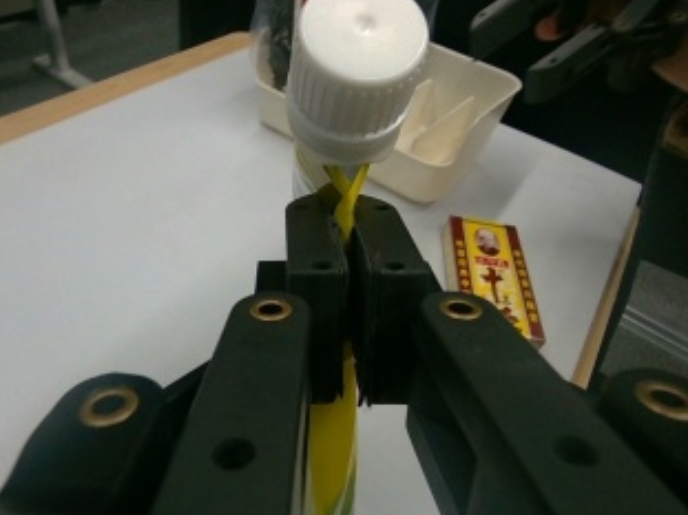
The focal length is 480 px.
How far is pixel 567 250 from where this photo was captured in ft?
1.486

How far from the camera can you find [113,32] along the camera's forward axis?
2.091 metres

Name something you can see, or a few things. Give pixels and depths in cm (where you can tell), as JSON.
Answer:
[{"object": "yellow film", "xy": [344, 211]}, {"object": "cap", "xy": [361, 62], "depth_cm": 8.4}]

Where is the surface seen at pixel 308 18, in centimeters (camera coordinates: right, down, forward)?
(-0.6, -4.2, 8.5)

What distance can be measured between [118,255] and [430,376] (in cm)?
32.9

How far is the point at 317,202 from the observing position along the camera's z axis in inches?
4.39

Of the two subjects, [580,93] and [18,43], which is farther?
[18,43]

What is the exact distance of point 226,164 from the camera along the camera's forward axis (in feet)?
1.494

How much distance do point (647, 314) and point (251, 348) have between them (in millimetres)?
1629

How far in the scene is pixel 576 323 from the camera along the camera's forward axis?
0.391m

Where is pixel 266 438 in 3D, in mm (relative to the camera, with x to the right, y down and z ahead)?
(-9, 20, 53)

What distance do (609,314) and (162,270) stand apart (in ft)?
1.190

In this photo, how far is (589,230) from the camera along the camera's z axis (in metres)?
0.480

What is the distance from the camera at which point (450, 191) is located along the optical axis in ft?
1.590

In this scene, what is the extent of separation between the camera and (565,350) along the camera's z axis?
0.369 metres

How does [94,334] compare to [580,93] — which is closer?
[94,334]

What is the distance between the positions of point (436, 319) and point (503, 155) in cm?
51.8

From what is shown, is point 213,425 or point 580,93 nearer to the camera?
point 213,425
